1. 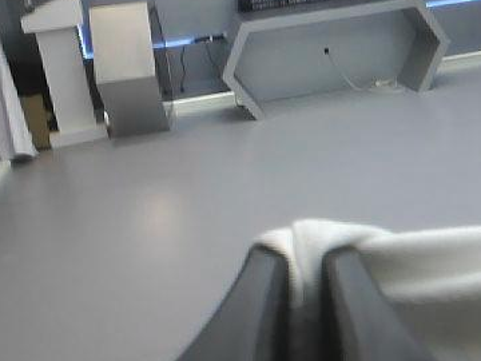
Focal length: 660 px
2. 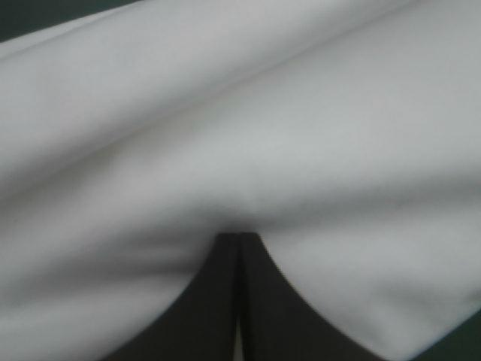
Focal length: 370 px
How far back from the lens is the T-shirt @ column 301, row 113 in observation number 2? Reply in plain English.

Looking through the camera, the T-shirt @ column 301, row 113 in observation number 2 is about 12.8 centimeters away.

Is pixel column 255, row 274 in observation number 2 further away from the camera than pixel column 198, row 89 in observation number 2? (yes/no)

No.

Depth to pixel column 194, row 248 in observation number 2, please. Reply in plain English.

The camera sees pixel column 194, row 248 in observation number 2 at a depth of 12.2 centimeters.

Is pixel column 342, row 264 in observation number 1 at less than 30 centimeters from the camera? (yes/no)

Yes.

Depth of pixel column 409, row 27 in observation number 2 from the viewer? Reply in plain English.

The estimated depth of pixel column 409, row 27 in observation number 2 from the camera is 13.3 centimeters.

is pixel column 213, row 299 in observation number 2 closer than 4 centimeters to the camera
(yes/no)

No.

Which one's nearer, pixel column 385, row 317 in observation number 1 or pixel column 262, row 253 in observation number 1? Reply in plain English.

Comparing how far pixel column 385, row 317 in observation number 1 and pixel column 262, row 253 in observation number 1 are from the camera, the nearer is pixel column 385, row 317 in observation number 1.

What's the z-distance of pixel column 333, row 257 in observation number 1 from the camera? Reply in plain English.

The estimated depth of pixel column 333, row 257 in observation number 1 from the camera is 11.1 centimeters.

